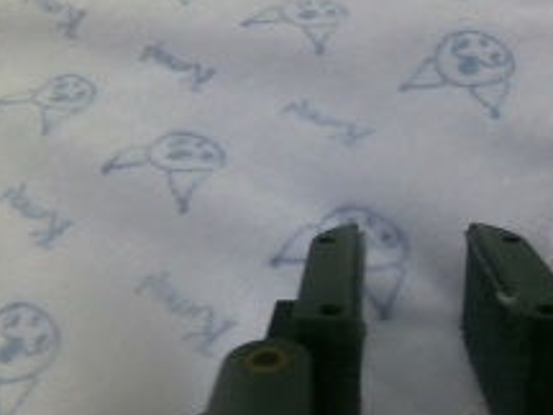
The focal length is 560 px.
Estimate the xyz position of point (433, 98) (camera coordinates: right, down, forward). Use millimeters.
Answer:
(41, -28, 140)

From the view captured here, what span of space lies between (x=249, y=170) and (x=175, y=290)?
37 millimetres

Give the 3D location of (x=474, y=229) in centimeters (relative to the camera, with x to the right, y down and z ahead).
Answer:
(3.4, 0.4, 9.2)

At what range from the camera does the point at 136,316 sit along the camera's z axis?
127 millimetres

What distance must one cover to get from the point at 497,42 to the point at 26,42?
15.9 centimetres

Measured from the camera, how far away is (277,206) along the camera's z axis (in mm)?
133

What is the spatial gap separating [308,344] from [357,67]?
0.343 feet

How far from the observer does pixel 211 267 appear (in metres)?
0.128

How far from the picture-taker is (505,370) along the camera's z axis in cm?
7.3

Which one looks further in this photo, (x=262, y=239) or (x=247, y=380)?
(x=262, y=239)

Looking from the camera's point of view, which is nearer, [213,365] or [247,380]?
[247,380]

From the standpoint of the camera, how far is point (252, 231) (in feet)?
0.427

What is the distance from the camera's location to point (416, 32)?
15.7cm

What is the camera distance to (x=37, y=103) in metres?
0.193

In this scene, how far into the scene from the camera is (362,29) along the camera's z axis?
165mm

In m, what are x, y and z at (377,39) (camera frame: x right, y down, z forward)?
(0.030, -0.049, 0.161)

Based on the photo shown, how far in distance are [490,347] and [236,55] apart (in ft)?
0.413

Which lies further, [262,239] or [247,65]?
[247,65]

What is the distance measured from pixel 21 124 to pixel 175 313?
0.328ft

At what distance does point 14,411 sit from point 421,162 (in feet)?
0.328

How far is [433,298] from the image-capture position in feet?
0.327

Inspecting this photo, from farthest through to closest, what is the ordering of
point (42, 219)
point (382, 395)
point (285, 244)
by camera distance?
point (42, 219)
point (285, 244)
point (382, 395)

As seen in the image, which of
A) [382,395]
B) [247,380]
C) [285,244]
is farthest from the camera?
[285,244]
